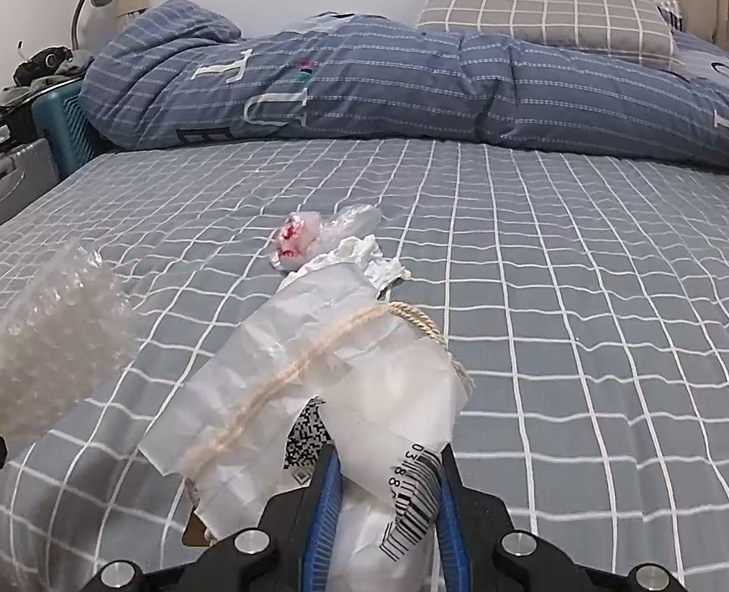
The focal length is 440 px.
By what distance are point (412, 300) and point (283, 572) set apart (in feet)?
1.019

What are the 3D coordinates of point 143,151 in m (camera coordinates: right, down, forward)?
(-0.566, -0.385, 1.000)

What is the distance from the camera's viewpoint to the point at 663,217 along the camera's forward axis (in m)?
0.517

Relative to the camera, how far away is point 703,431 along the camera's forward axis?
22.7 cm

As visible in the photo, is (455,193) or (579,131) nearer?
(455,193)

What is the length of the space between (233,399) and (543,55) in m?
0.859

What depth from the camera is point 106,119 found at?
95.6cm

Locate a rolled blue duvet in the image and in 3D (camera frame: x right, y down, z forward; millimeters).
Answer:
[379, 91], at (24, -389, 778)

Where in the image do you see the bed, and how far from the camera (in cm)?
(631, 314), 33.4 cm

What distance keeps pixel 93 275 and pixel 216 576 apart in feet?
0.494

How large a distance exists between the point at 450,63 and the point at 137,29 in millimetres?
817

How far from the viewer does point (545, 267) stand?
40.0 centimetres

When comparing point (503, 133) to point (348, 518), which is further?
point (503, 133)

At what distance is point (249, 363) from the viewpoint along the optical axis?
0.137 m

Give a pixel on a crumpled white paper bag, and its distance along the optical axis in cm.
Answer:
[307, 386], 12.8 cm

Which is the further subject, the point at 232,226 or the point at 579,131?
the point at 579,131

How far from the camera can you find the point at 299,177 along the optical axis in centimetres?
68.1

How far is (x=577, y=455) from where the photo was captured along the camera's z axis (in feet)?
0.728

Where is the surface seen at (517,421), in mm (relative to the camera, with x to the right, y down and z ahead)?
(94, 76, 251)

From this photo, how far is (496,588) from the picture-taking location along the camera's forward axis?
0.060 meters
